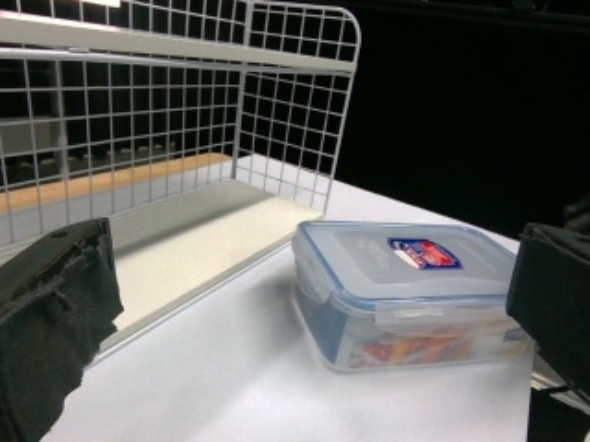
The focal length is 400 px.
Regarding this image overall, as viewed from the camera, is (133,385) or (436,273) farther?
(436,273)

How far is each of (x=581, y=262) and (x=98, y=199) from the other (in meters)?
0.479

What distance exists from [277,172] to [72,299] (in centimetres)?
59.9

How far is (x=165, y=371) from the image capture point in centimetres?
25.7

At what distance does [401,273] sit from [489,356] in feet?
0.351

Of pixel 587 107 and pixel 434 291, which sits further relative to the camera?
pixel 587 107

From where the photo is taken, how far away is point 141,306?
0.290m

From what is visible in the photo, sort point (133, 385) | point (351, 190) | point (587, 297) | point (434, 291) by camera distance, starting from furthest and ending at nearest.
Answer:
point (351, 190) > point (434, 291) > point (133, 385) > point (587, 297)

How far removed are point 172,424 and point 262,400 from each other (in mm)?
57

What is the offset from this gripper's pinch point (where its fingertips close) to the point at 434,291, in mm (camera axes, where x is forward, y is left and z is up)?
(161, -89, -41)

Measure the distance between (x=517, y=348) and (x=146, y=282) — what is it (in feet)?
0.991

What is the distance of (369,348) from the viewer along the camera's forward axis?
274 mm

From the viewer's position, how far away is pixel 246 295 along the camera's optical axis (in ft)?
1.149

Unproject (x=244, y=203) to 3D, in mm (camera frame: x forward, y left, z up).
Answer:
(503, 65, 22)

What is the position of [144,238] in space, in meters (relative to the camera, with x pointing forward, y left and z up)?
(0.384, 0.148, -0.017)

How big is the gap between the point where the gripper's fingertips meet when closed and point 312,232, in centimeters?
21.7

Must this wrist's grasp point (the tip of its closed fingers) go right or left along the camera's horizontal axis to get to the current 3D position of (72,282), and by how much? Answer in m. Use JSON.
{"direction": "left", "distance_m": 0.045}

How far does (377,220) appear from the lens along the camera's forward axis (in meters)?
0.565

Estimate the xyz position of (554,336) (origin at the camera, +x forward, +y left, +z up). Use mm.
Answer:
(83, -52, -23)

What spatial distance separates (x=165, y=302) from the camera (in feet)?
0.986

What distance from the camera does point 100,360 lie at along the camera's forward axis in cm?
25.4

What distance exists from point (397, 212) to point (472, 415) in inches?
14.31

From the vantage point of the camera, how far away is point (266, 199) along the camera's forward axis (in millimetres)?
530

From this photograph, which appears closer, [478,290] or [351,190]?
[478,290]

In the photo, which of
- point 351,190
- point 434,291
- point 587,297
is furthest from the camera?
point 351,190

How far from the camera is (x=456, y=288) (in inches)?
11.17

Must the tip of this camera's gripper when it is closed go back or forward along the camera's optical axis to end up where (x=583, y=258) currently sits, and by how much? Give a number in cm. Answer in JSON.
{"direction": "back", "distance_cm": 3.5}
